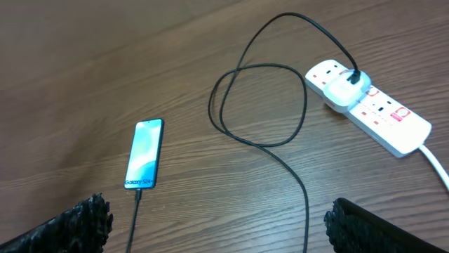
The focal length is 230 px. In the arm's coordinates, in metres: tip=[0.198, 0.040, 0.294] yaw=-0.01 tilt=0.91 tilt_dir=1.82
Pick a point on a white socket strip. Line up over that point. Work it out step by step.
White socket strip: at (378, 112)
Where the gripper would land: (283, 225)
Offset right in the image: about 0.163 m
Offset up in the image: about 0.162 m
Image right, in the arm's axes = (cos(yaw), sin(yaw)) = (cos(-0.01), sin(-0.01)) = (1.000, -0.010)
Image up, in the arm's axes = (-sin(yaw), cos(yaw)) = (0.010, 1.000)
Move = offset right * image right + offset up * image up = 0.163 * (1.000, -0.010) + 0.162 * (0.010, 1.000) = (0.165, 0.160) m
New position = tip + move = (0.198, 0.040) + (0.165, 0.160) = (0.363, 0.200) m
Distance to move = sqrt(0.165^2 + 0.160^2) = 0.230 m
Lined up before the move (within 0.02 m)? 0.230 >= 0.02, so no
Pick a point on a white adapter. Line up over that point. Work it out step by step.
White adapter: at (349, 88)
Where the gripper would land: (283, 225)
Offset right in the image: about 0.125 m
Offset up in the image: about 0.196 m
Image right, in the arm's axes = (cos(yaw), sin(yaw)) = (cos(-0.01), sin(-0.01)) = (1.000, -0.010)
Image up, in the arm's axes = (-sin(yaw), cos(yaw)) = (0.010, 1.000)
Move = offset right * image right + offset up * image up = 0.125 * (1.000, -0.010) + 0.196 * (0.010, 1.000) = (0.127, 0.195) m
New position = tip + move = (0.198, 0.040) + (0.127, 0.195) = (0.325, 0.235) m
Distance to move = sqrt(0.127^2 + 0.195^2) = 0.233 m
Lined up before the move (within 0.02 m)? 0.233 >= 0.02, so no
